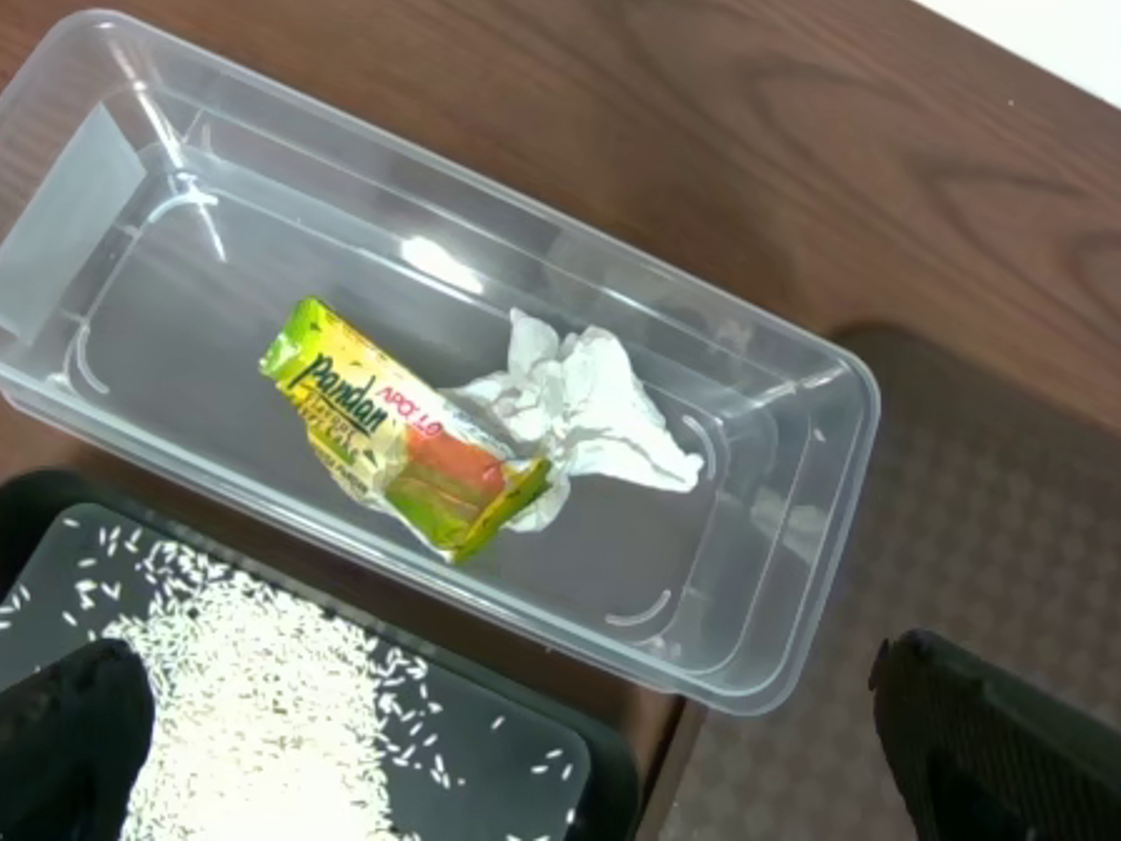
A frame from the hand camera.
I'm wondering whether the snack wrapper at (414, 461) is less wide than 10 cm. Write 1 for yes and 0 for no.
1
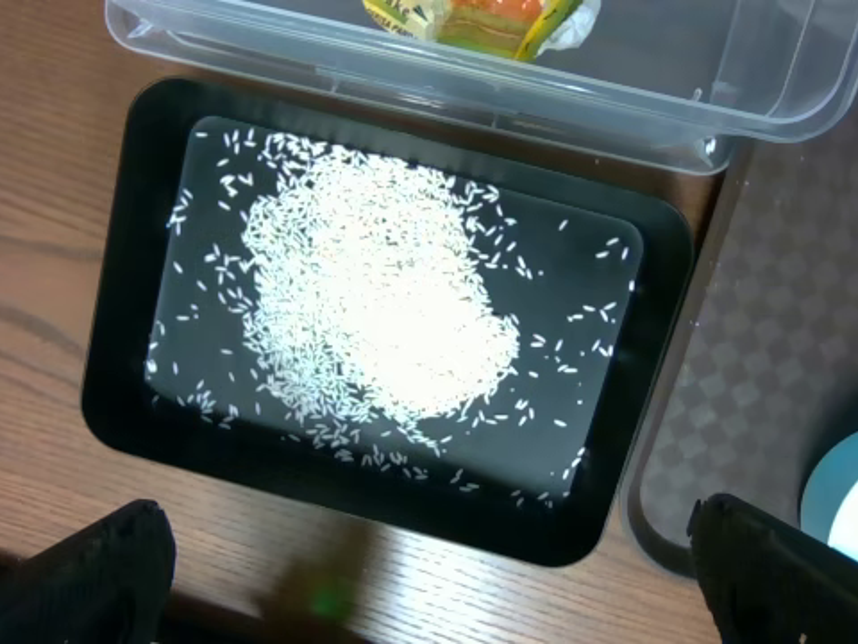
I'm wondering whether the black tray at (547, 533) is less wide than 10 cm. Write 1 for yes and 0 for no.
0
